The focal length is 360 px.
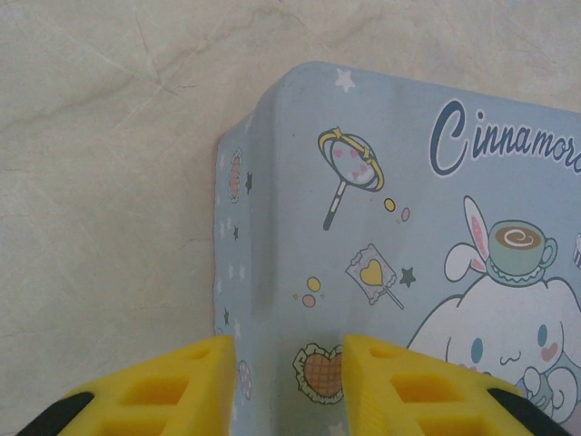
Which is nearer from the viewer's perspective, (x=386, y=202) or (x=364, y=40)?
(x=386, y=202)

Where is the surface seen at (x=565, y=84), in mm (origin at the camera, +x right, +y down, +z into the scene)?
(205, -99, 258)

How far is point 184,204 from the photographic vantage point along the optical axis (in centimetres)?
14.8

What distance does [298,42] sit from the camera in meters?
0.17

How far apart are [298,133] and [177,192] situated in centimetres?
7.7

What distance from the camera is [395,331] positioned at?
0.10 m

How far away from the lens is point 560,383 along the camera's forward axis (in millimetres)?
130

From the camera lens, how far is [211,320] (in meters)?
0.15

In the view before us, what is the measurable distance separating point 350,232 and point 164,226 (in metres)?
0.09

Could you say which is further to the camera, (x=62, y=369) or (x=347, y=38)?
(x=347, y=38)

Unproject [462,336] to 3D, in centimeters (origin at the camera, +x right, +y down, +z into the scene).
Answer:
(5.5, 3.6, 10.9)

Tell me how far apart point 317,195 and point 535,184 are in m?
0.08

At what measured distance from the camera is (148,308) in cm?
14.3

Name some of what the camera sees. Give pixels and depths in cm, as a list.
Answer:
- table (109, 181): 13.7 cm
- tin (381, 181): 9.5 cm

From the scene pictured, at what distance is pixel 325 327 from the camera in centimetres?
8.9

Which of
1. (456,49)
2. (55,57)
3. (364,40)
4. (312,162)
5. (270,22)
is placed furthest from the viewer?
(456,49)

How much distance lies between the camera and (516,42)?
0.23 meters
